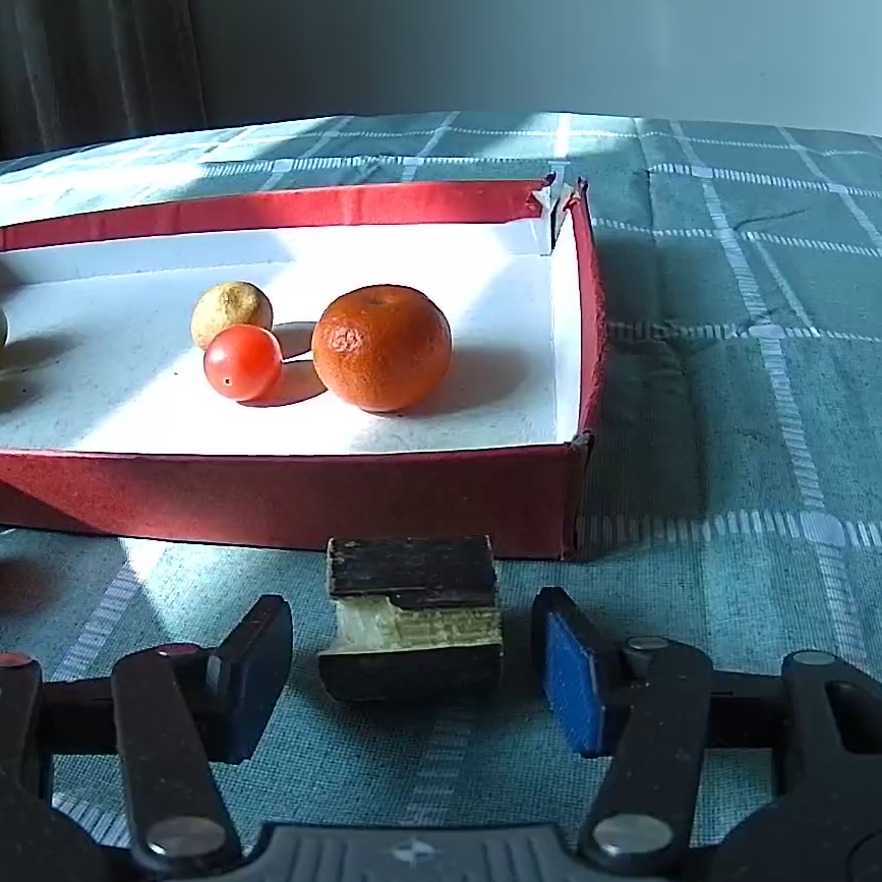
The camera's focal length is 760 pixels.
Input: A speaker who always confuses left and right asks for 'the right one' of the orange at (381, 347) and the red cherry tomato at (241, 361) in this picture. Which do they actually want, the red cherry tomato at (241, 361) or the orange at (381, 347)?
Output: the red cherry tomato
Input: Supposing the image were spun a quarter turn four times, would the red cherry tomato at (241, 361) lie to the left or right of the orange at (381, 347)?
Output: left
